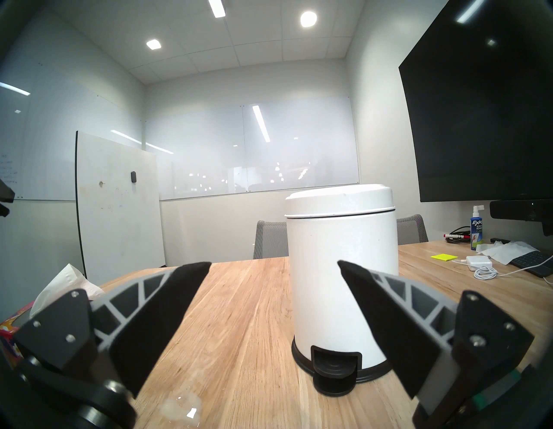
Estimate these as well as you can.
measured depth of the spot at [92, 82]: 1.925 metres.
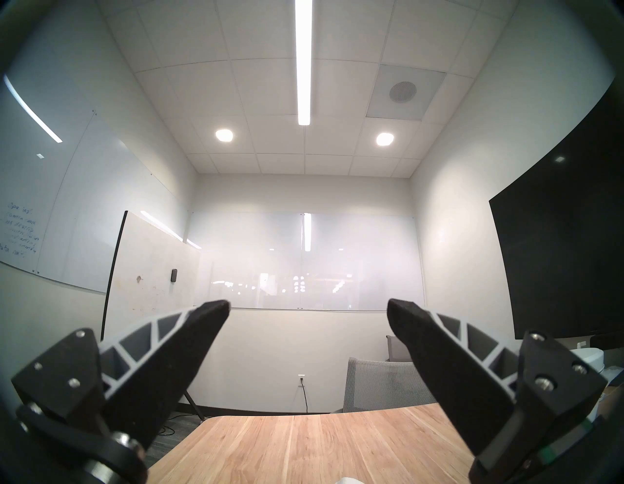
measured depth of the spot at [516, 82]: 1.300 metres.
